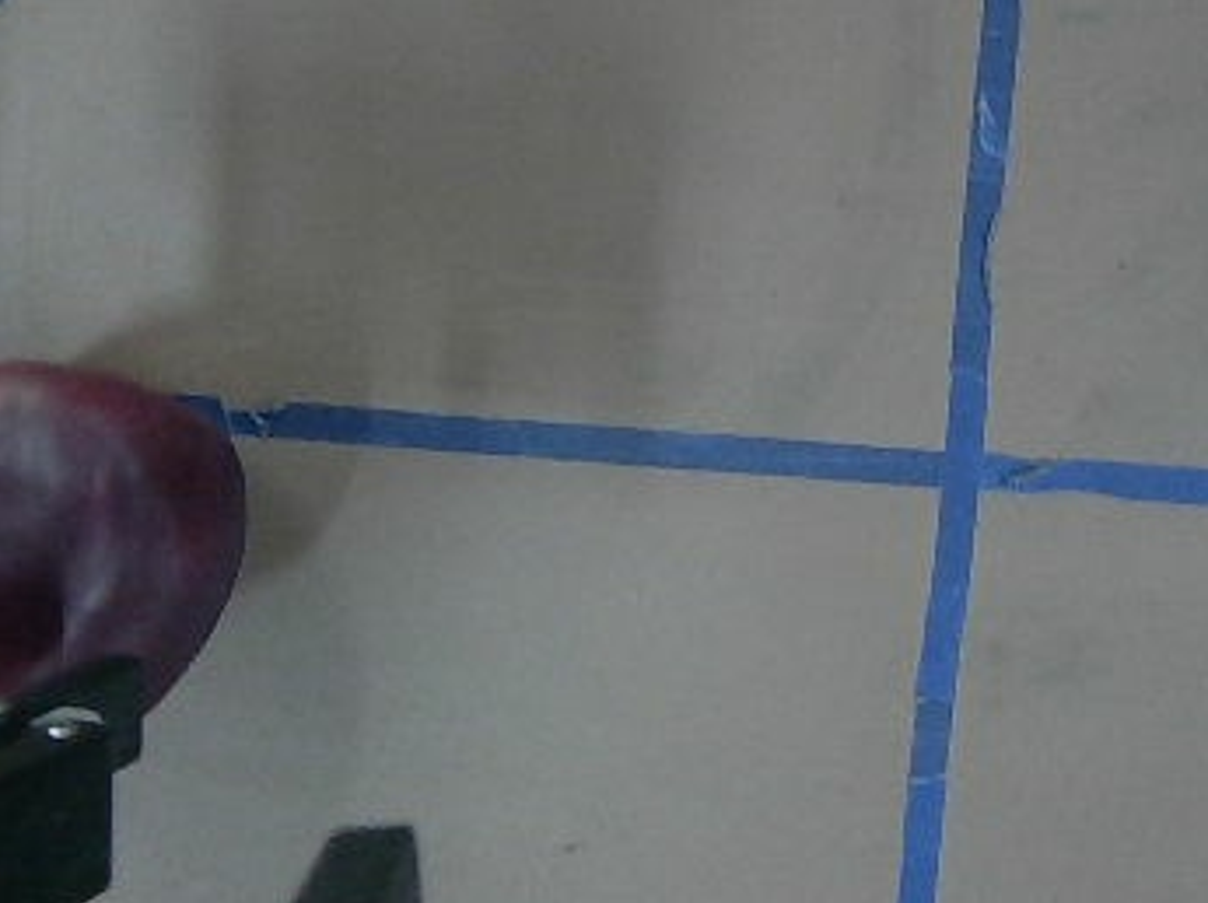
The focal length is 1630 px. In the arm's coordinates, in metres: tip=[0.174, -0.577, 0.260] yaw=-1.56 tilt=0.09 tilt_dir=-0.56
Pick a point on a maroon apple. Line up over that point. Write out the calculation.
Maroon apple: at (64, 512)
Where the gripper would land: (788, 456)
Error right in the image ~ -0.164 m
Error up in the image ~ 0.001 m
Image right, in the arm's axes = (cos(yaw), sin(yaw)) = (cos(-1.56), sin(-1.56)) = (0.011, -1.000)
Image up, in the arm's axes = (-sin(yaw), cos(yaw)) = (1.000, 0.011)
Move = error right * image right + error up * image up = -0.164 * (0.011, -1.000) + 0.001 * (1.000, 0.011) = (-0.001, 0.164) m
New position = tip + move = (0.174, -0.577) + (-0.001, 0.164) = (0.173, -0.413) m
Distance to move = sqrt((-0.001)**2 + 0.164**2) = 0.164 m
Lined up already (within 0.02 m)? 0.164 >= 0.02, so no
